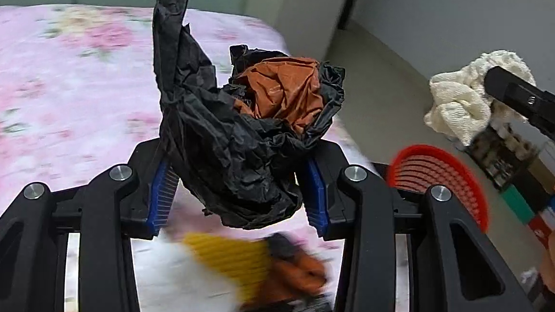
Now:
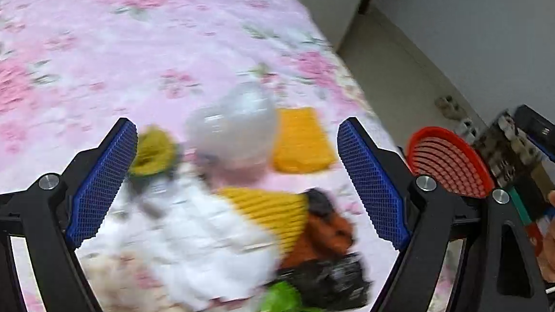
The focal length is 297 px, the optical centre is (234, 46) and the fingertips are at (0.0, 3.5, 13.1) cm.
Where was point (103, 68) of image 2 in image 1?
[71, 114]
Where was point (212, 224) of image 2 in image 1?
[175, 272]
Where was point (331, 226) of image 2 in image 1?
[299, 268]
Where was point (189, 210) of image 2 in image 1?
[152, 259]
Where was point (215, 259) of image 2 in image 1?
[180, 305]
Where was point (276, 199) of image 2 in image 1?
[237, 247]
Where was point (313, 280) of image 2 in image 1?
out of view
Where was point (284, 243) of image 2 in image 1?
[246, 290]
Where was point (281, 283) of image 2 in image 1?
out of view
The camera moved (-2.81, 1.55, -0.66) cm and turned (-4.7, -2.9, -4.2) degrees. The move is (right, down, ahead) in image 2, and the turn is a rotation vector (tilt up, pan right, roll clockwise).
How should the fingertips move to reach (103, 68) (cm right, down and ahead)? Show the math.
Match in image 1: (71, 114)
Lens distortion: too large to triangulate
Estimated depth ~ 32.5 cm
Right of the camera ~ -15.5 cm
Down from the camera ~ 2.6 cm
From the fingertips = (right, down, depth) - fingertips = (-15.5, 2.6, 32.5) - (0.0, 3.5, 13.1) = (-15.5, -0.9, 19.4) cm
If I closed now, would that point be between the fingertips? no
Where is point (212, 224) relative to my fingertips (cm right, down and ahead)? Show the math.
Match in image 1: (175, 272)
Lens distortion: too large to triangulate
Estimated depth ~ 17.7 cm
Right of the camera ~ -1.5 cm
Down from the camera ~ 12.3 cm
From the fingertips = (right, down, depth) - fingertips = (-1.5, 12.3, 17.7) - (0.0, 3.5, 13.1) = (-1.5, 8.8, 4.6) cm
If I closed now, would that point be between the fingertips? no
